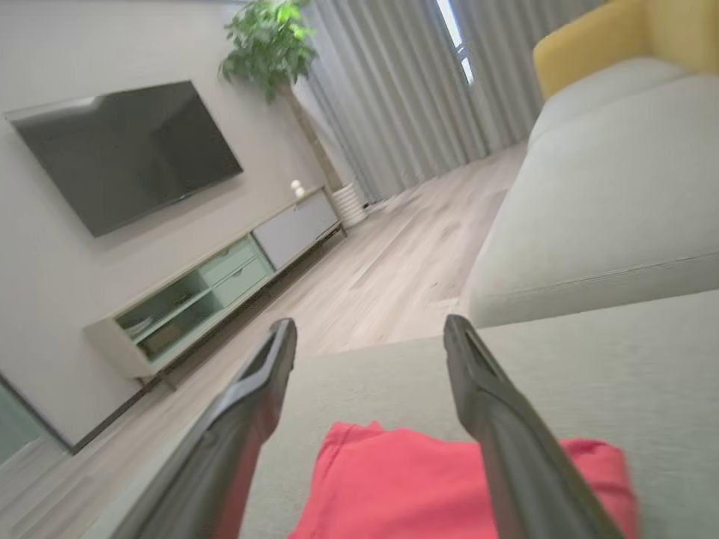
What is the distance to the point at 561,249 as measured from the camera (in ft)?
1.72

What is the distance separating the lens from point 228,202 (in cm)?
277.6

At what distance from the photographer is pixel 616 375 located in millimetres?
259

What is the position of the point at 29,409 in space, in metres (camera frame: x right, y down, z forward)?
(-1.537, 0.647, 1.638)

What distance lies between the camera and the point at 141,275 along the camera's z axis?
7.160ft

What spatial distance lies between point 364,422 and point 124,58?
2.97 m

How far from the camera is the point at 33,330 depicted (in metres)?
1.74

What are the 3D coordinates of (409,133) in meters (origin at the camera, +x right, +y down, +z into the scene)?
(0.485, -1.314, 3.679)

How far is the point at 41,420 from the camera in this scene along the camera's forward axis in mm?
1659

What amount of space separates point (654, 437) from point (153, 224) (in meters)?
2.58

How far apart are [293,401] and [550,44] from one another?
259.4 cm

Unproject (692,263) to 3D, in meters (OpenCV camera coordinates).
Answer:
(0.376, -0.008, 0.401)

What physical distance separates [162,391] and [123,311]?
1.605ft

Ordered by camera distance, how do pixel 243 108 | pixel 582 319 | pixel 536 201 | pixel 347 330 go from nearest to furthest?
pixel 582 319
pixel 536 201
pixel 347 330
pixel 243 108

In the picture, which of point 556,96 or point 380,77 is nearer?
point 556,96

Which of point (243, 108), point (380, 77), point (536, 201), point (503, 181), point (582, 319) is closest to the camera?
point (582, 319)

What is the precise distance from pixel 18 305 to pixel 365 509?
2.22 metres

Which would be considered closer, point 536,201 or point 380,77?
point 536,201

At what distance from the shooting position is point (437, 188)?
319.9 cm

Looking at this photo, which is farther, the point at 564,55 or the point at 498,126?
the point at 498,126

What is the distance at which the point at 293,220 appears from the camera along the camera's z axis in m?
2.77

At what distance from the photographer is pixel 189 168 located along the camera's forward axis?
8.207 feet

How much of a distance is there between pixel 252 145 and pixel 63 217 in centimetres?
152.3
